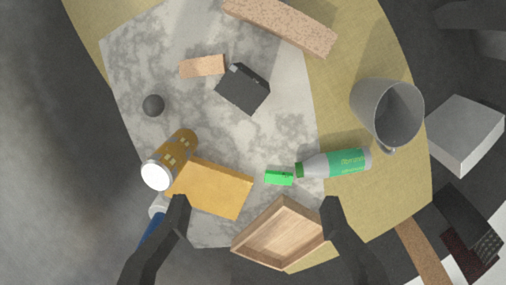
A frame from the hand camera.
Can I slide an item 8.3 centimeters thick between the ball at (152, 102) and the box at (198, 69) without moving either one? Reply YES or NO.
NO.
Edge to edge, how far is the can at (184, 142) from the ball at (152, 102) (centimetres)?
4.3
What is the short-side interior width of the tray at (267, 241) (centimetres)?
15.8
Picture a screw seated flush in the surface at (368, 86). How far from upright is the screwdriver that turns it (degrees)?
86
